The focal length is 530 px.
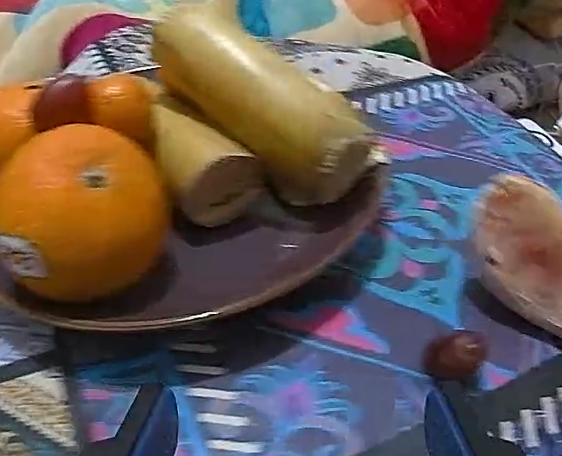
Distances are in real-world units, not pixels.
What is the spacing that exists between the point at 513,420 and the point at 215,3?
19.75 inches

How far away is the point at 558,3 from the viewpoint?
64.7 centimetres

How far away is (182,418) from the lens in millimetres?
157

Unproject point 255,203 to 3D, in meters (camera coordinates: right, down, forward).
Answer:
(-0.011, -0.010, 0.224)

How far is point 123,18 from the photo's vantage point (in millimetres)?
434

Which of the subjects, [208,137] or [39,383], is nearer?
[39,383]

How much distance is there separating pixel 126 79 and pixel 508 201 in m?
0.15

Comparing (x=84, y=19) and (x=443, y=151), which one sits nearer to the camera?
(x=443, y=151)

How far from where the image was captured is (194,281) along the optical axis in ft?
0.62

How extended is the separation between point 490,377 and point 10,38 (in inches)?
20.76

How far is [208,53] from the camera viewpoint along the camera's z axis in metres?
0.20

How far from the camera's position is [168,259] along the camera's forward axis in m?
0.20

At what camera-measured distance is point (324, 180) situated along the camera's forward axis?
0.19 meters

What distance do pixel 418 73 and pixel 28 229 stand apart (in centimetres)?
27.3

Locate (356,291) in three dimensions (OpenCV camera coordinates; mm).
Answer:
(29, 24, 198)

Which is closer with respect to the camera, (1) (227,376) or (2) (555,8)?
(1) (227,376)

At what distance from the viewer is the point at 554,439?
148 millimetres

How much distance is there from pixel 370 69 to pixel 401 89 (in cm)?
2.6

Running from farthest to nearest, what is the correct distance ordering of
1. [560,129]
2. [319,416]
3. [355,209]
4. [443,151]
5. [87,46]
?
[560,129]
[87,46]
[443,151]
[355,209]
[319,416]

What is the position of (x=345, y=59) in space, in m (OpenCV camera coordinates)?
(0.042, -0.112, 0.332)

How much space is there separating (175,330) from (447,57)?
53.6 cm

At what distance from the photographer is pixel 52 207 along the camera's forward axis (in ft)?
0.49

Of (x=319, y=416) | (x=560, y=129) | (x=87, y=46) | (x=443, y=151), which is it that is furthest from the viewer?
(x=560, y=129)
